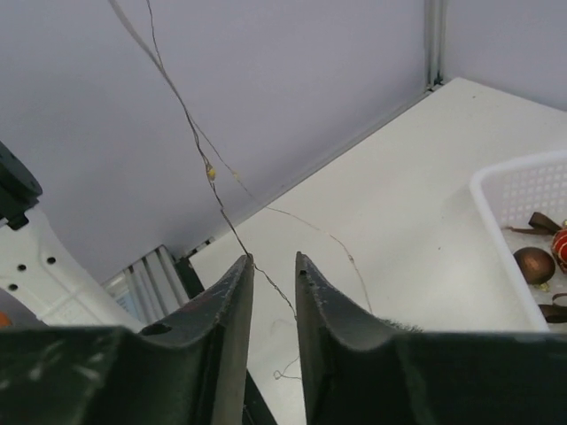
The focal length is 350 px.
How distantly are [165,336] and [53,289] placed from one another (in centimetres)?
30.1

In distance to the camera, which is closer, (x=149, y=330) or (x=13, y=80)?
(x=149, y=330)

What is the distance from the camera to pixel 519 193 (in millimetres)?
471

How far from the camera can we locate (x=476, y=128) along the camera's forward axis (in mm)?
654

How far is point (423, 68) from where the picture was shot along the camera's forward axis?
80.5 cm

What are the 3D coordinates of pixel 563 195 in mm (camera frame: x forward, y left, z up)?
(468, -381, 28)

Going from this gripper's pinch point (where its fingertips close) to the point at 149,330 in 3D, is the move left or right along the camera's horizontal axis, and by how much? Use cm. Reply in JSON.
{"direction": "left", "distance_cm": 2.4}

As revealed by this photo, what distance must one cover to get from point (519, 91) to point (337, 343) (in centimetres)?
80.7

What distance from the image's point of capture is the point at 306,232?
2.008 ft

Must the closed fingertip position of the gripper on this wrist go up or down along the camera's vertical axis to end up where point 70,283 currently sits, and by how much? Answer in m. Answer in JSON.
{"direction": "down", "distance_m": 0.042}

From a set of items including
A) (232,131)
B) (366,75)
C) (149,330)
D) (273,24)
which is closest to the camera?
(149,330)

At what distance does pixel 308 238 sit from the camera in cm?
60.2

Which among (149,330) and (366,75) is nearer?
(149,330)

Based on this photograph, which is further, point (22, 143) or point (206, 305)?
point (22, 143)

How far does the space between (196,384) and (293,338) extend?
46.9 centimetres

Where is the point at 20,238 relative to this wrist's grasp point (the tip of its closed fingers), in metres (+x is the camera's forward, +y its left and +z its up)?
(0.139, 0.217, 0.001)

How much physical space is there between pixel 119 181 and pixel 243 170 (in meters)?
0.229

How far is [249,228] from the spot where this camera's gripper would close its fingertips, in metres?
0.512

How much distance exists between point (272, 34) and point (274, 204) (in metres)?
0.298

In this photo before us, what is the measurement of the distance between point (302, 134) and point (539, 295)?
0.485 metres

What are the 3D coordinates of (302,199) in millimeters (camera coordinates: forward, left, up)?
(666, -37, 30)

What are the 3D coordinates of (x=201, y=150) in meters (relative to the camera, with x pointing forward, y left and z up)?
(0.624, 0.147, 0.116)

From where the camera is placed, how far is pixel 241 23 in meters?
0.539

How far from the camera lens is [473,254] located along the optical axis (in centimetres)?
49.7

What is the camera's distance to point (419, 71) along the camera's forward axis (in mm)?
801

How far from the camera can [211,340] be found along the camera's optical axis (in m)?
0.066

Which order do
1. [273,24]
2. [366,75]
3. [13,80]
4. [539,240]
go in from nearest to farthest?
[13,80], [539,240], [273,24], [366,75]
